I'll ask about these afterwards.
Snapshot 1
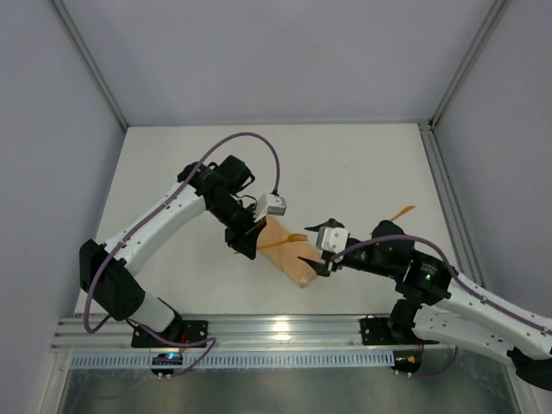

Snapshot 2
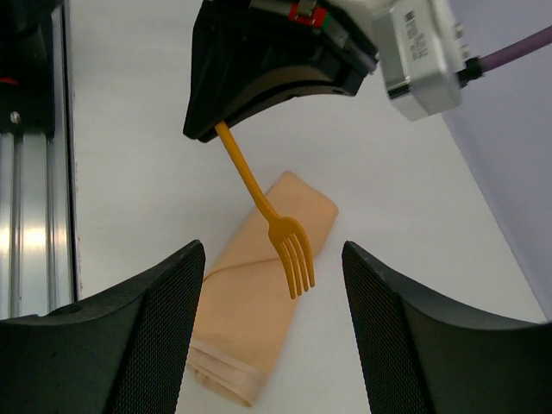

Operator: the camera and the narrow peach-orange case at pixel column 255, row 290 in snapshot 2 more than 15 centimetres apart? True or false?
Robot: true
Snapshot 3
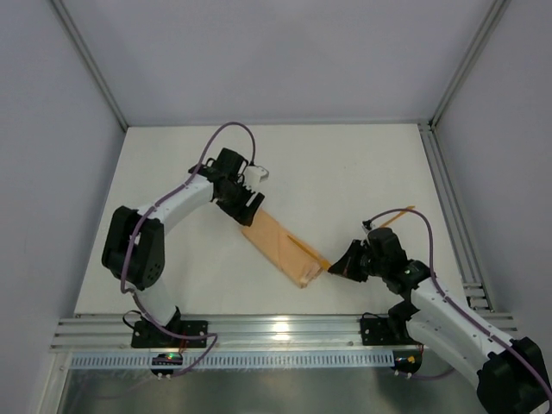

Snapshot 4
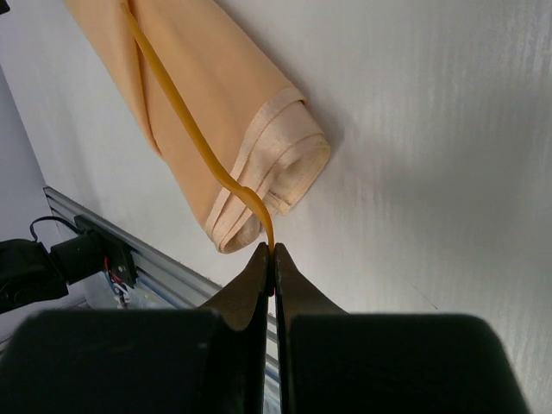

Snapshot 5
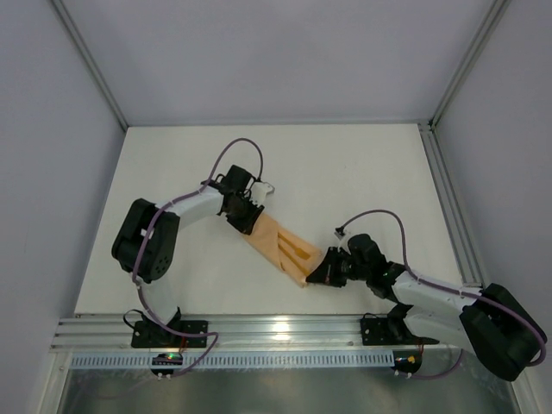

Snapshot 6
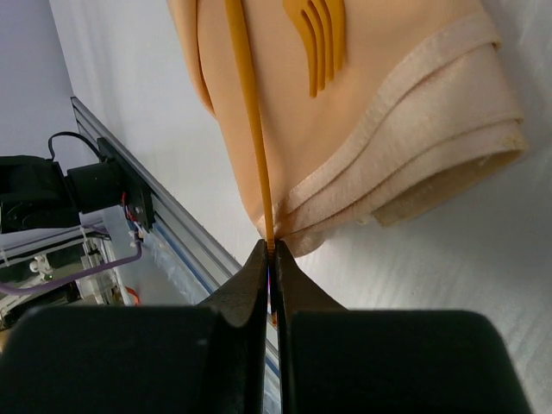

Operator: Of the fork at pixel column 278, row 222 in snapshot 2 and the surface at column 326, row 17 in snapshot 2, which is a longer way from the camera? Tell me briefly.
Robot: The fork at pixel column 278, row 222 in snapshot 2, I'd say.
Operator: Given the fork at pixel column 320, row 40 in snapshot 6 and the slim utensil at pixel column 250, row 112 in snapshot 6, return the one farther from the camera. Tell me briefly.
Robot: The more distant is the slim utensil.
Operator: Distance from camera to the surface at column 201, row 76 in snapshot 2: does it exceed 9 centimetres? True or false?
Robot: true
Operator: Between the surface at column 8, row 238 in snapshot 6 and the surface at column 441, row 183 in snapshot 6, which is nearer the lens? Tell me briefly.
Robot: The surface at column 441, row 183 in snapshot 6 is nearer.
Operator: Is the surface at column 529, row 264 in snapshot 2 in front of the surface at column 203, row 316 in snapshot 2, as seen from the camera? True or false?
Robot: false
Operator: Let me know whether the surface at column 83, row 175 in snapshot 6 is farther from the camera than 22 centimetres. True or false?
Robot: true
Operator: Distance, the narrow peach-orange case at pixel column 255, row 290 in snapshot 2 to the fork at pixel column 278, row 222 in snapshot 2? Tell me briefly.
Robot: 20.0 centimetres
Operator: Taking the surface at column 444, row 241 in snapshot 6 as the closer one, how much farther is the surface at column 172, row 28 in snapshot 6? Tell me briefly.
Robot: It's 11.6 centimetres deeper.
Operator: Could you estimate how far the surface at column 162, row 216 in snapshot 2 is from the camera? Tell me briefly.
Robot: The surface at column 162, row 216 in snapshot 2 sits about 39.1 centimetres away.
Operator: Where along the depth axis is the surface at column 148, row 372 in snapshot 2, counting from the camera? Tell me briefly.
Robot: About 8.7 centimetres from the camera.
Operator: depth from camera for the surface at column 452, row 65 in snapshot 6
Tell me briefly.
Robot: I'd say 8.1 centimetres.
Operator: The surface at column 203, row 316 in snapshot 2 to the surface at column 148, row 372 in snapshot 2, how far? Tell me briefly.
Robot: approx 26.3 centimetres
